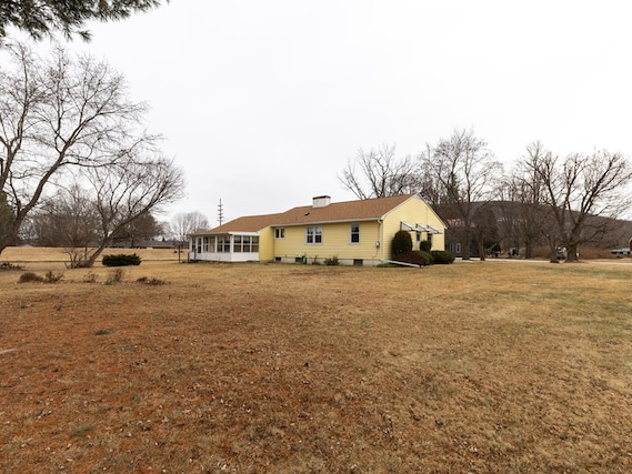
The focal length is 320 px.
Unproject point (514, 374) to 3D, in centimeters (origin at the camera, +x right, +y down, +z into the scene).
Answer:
(239, 165, 376)

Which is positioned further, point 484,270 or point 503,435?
point 484,270

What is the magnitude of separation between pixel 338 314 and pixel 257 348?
2.39m

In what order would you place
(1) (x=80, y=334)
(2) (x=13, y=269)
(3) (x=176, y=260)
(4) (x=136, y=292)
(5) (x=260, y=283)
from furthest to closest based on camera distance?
(3) (x=176, y=260)
(2) (x=13, y=269)
(5) (x=260, y=283)
(4) (x=136, y=292)
(1) (x=80, y=334)

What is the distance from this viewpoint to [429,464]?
2285 millimetres

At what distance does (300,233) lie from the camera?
81.4 ft

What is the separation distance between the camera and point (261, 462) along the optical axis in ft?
7.46

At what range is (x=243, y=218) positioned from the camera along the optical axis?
105ft

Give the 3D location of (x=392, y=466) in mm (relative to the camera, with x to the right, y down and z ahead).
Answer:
(548, 1635, 2251)

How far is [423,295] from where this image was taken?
29.7 ft

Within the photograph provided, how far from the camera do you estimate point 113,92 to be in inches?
785

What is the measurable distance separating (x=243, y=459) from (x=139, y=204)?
26.8 metres

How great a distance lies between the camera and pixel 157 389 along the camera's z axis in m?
3.27

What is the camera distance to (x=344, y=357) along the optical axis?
4182mm

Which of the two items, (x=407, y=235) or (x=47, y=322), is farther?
(x=407, y=235)

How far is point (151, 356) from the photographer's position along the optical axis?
4.09 metres

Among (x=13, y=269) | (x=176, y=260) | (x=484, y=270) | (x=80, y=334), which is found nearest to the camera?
(x=80, y=334)

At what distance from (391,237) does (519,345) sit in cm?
1622

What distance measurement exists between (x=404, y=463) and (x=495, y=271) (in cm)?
1680

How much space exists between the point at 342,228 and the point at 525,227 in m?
24.5

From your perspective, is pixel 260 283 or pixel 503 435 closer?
pixel 503 435

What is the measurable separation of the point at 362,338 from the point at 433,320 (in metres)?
1.97

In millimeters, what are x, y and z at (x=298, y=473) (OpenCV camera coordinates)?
(-117, 1607, 2168)
